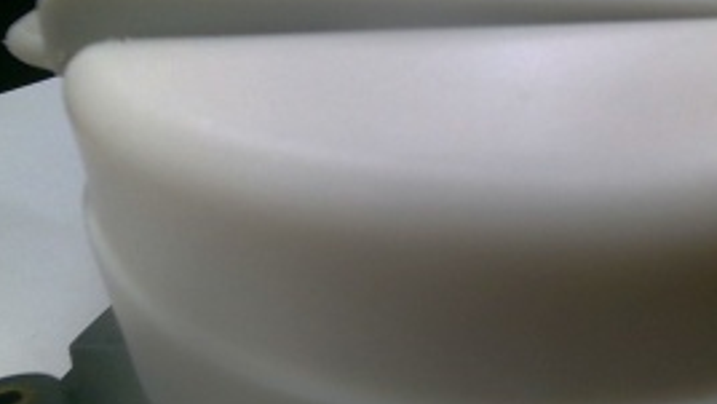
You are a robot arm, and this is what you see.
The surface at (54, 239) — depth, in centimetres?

Roughly 27.6 centimetres.

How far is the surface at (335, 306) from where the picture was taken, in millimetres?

Roughly 52 millimetres.

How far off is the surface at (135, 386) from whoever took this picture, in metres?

Roughly 0.071 metres.

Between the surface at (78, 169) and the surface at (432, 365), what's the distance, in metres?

Roughly 0.327 metres.

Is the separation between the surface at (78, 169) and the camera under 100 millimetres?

No.

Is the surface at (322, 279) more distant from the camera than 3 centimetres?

Yes.

